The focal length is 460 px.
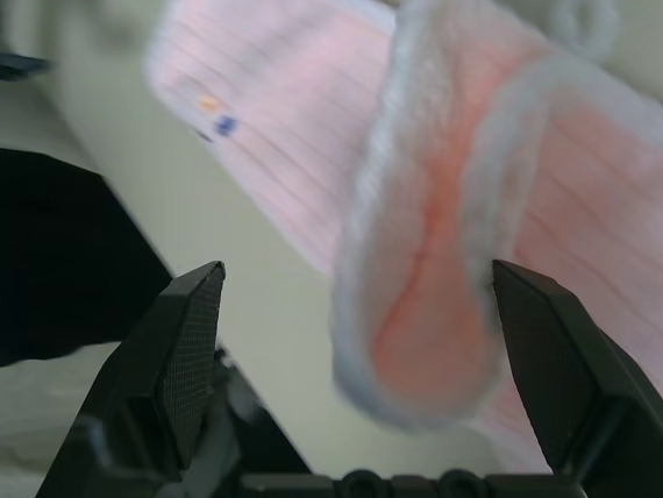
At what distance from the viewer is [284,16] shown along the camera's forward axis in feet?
0.749

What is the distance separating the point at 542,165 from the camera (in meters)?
0.171

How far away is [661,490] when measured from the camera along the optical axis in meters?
0.069

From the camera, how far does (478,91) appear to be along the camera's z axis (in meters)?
0.177

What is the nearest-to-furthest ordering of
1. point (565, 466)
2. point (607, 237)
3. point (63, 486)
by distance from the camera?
1. point (63, 486)
2. point (565, 466)
3. point (607, 237)

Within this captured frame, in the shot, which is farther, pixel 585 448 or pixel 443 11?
pixel 443 11

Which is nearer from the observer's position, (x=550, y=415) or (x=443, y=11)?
(x=550, y=415)

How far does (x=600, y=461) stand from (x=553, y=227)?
0.104 metres

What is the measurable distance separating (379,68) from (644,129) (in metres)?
0.105

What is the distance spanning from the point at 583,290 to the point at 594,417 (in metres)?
0.096

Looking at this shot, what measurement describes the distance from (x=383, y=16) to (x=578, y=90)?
0.090 meters

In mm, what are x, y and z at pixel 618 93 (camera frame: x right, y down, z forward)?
(101, -55, 162)

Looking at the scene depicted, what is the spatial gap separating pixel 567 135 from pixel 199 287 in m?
0.141

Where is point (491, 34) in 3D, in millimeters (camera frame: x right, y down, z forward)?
(61, -82, 176)

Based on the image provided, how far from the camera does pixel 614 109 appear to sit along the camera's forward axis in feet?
0.530

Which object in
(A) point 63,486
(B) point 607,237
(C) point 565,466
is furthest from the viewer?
(B) point 607,237

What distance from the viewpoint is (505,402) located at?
0.607 ft

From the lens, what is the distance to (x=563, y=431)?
9.0 cm

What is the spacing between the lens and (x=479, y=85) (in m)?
0.177

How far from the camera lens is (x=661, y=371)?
0.496 feet

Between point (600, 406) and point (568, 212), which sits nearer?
point (600, 406)

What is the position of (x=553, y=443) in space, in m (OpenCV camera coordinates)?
(0.045, 0.040, 0.094)

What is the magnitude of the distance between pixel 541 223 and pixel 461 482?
0.431 ft
